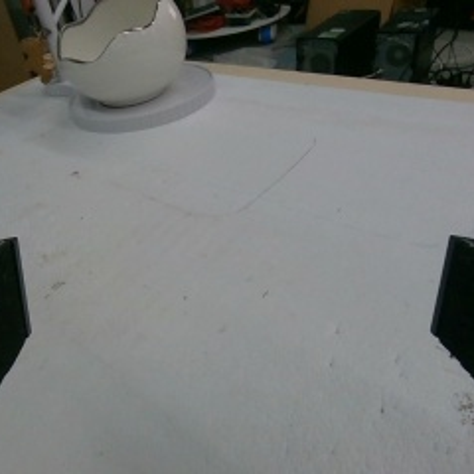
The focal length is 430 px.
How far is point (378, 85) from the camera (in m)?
0.428
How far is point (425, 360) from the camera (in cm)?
18.7
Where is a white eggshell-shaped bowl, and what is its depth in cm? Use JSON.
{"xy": [123, 44], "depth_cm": 39.0}
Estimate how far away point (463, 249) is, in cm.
8.4
